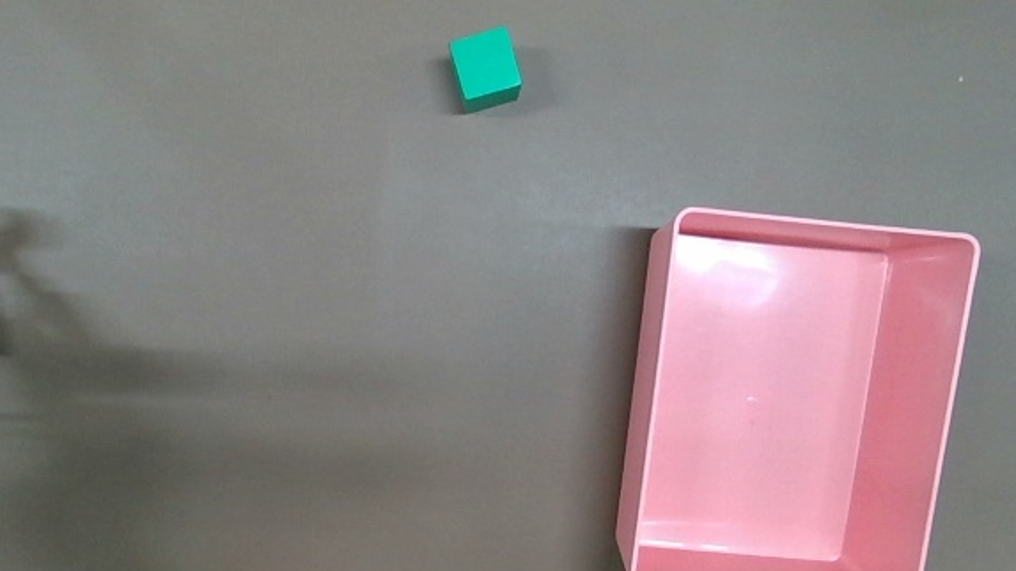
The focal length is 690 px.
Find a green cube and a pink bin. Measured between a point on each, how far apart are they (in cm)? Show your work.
Green cube: at (486, 64), depth: about 55.6 cm
Pink bin: at (800, 344), depth: about 63.8 cm
Offset in the image plane: about 37.2 cm
Depth offset = 63.8 - 55.6 = 8.2 cm
Straight-line distance = sqrt(offset in the image plane^2 + depth offset^2) = sqrt(37.2^2 + 8.2^2) = 38.1 cm
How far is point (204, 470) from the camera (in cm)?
65.0
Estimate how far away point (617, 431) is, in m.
0.647
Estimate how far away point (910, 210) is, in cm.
62.0
